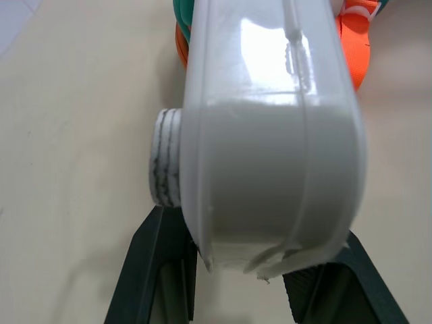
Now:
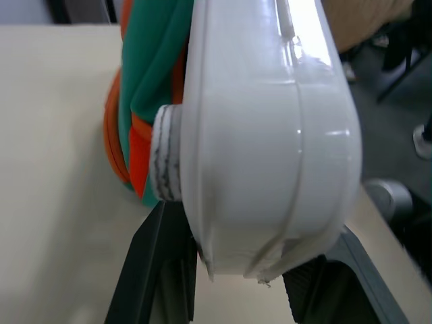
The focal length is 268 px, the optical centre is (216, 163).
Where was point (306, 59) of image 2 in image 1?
moved
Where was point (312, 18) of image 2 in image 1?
moved
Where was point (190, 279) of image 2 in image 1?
on the gripper
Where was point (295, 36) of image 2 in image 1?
moved
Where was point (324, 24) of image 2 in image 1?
moved
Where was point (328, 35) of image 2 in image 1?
moved
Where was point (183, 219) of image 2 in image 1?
on the gripper
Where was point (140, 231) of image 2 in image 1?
on the gripper
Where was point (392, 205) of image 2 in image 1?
out of view
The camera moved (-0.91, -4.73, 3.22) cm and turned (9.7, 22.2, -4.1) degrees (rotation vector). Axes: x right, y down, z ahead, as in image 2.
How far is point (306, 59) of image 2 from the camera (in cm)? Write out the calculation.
In image 1: it moved, so can't triangulate
Estimated depth ≈ 5.6 cm
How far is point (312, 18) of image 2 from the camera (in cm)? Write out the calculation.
In image 1: it moved, so can't triangulate
Estimated depth ≈ 6.0 cm
